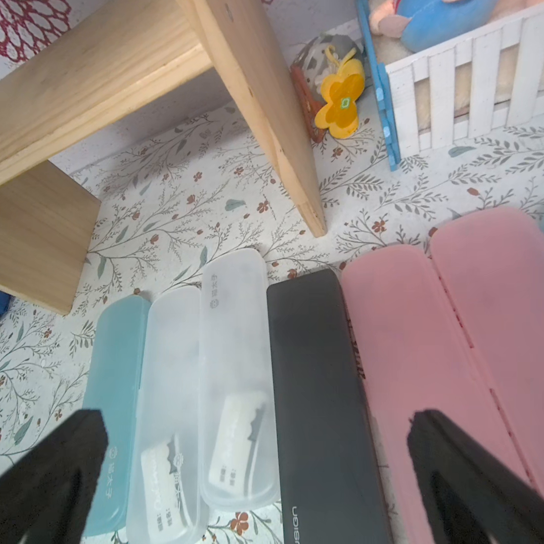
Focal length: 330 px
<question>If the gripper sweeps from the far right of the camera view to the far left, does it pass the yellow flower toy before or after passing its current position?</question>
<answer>before</answer>
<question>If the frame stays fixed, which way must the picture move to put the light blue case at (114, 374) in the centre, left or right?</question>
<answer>right</answer>
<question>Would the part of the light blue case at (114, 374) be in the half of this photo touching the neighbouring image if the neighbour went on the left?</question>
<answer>yes</answer>
